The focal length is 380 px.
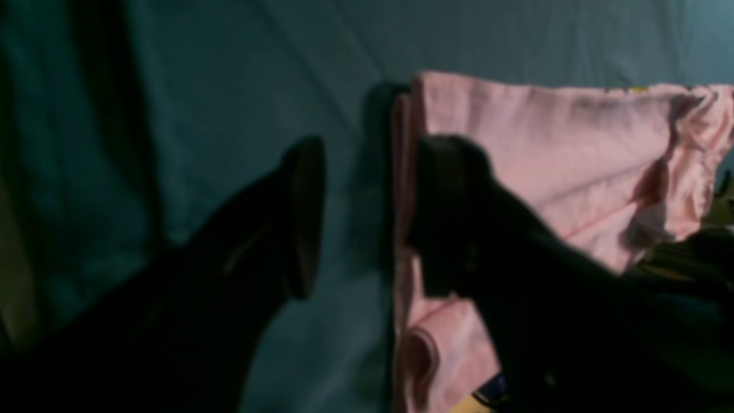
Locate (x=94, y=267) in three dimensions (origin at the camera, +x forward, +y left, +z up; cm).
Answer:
(12.1, 8.3, -1.9)

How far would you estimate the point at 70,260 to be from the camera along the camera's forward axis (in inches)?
4.63

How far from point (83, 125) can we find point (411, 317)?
172 mm

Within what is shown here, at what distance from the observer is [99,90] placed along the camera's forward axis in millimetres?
111

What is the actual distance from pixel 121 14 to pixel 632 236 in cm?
49.3

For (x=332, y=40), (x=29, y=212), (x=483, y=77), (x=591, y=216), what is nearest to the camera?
(x=29, y=212)

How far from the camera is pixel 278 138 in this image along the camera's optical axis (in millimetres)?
151

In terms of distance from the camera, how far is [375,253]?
19.7 cm

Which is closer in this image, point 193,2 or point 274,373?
point 193,2

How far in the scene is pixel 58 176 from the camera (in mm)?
111

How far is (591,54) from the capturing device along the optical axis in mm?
293

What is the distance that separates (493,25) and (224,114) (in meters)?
0.16

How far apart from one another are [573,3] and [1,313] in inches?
13.32

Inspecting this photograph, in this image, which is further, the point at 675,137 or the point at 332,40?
the point at 675,137

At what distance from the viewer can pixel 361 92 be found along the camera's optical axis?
171 mm

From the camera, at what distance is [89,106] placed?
0.362 ft

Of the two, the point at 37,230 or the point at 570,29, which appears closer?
the point at 37,230

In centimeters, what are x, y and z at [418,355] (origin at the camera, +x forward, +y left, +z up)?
(22.0, -3.0, -8.5)

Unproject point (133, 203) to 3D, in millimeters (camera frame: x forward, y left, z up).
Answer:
(122, 72, 1)

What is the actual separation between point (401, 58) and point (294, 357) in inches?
5.85

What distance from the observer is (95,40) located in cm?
10.8

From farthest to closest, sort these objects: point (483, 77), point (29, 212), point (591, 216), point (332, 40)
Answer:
point (591, 216) → point (483, 77) → point (332, 40) → point (29, 212)

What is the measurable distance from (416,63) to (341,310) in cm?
12.7
